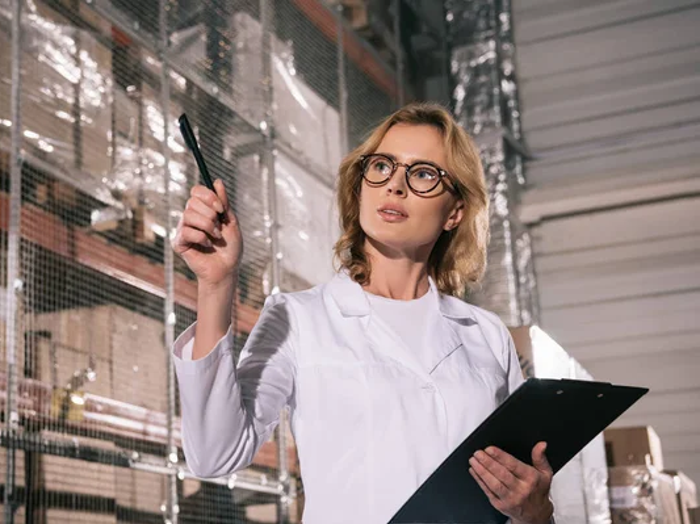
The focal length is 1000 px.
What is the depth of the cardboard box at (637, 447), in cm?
422.7
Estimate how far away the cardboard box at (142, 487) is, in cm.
439.8
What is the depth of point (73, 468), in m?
3.98
